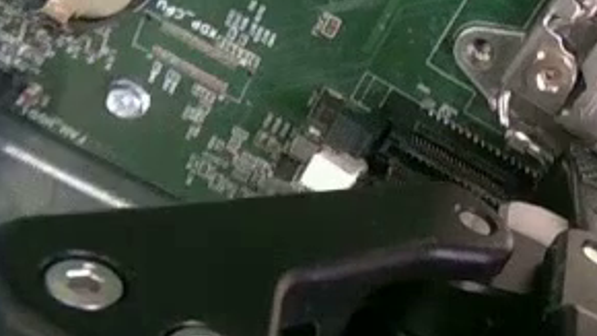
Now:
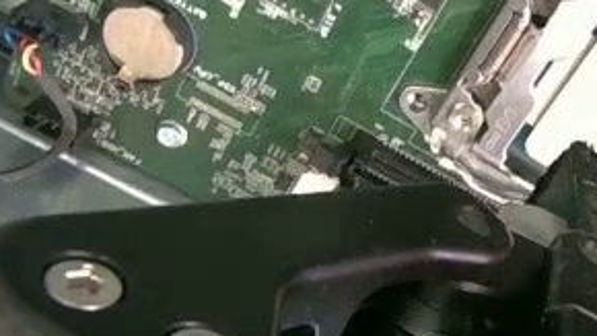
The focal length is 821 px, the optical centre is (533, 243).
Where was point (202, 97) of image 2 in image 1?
[170, 46]
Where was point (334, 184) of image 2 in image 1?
[358, 171]
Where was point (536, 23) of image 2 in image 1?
out of view
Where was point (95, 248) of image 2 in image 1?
on the gripper
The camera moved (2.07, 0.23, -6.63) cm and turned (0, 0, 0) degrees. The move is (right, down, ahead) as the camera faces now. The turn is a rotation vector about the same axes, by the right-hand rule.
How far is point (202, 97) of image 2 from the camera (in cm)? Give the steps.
Same point in image 1: (170, 46)
Lens distortion: small
Corrected for the turn = (170, 46) rotated by (0, 0, 0) degrees = (170, 46)
Shift in y = 46 - 97 = -51 px
Pixels from centre = 46 - 243 = -197 px
Depth = (focal length · move down - pixels from centre · move ahead) / shift = (821 · 0.23 - (-197) · (-6.63)) / (-51) = (188.83 - 1306.11) / (-51) = -1117.28 / (-51) = 21.9 cm
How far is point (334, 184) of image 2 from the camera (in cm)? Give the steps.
Same point in image 1: (358, 171)
Lens distortion: small
Corrected for the turn = (358, 171) rotated by (0, 0, 0) degrees = (358, 171)
Shift in x = 358 - 334 = 24 px
Pixels from centre = 358 - 533 = -175 px
Depth = (focal length · move right - pixels from centre · move ahead) / shift = (821 · 2.07 - (-175) · (-6.63)) / 24 = (1699.47 - 1160.25) / 24 = 539.22 / 24 = 22.5 cm
